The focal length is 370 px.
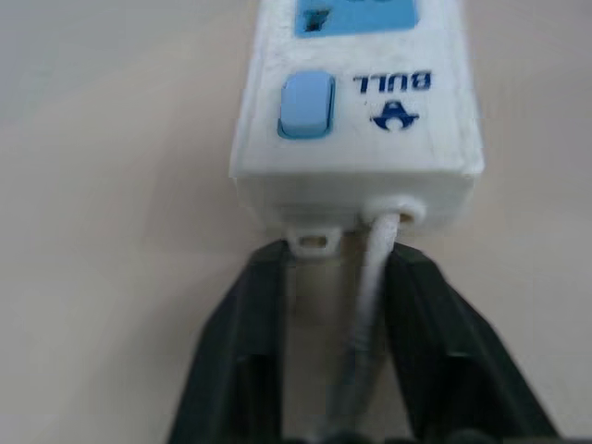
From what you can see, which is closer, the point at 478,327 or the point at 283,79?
the point at 478,327

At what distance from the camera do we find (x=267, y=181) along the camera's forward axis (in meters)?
0.090

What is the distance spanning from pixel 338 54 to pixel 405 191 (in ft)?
0.144

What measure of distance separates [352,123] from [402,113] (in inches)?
0.50

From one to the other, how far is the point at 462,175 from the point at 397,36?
0.046 metres

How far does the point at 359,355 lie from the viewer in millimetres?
91

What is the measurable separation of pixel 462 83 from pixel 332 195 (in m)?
0.044

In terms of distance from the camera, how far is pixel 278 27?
4.35 inches

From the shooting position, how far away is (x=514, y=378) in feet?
0.212

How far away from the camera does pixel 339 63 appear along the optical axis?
0.099m

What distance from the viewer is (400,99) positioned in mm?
92

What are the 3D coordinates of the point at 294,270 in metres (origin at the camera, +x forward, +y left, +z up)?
(0.106, 0.001, -0.014)

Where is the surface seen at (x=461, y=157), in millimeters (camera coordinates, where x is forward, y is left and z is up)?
(83, -38, 15)

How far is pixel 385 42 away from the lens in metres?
0.100

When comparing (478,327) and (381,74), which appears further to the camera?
(381,74)

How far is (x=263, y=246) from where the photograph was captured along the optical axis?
104 mm
